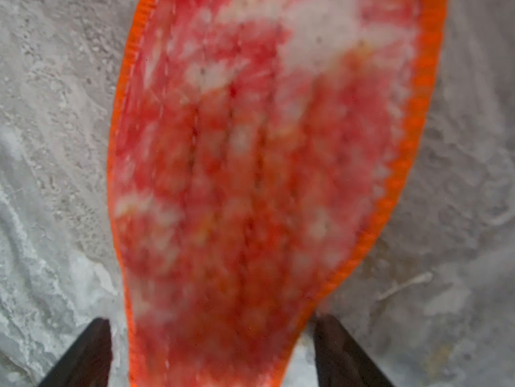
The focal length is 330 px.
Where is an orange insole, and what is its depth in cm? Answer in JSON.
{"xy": [275, 86], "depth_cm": 7.1}
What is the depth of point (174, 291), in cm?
8.6
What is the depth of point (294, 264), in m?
0.079
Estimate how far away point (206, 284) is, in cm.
8.4
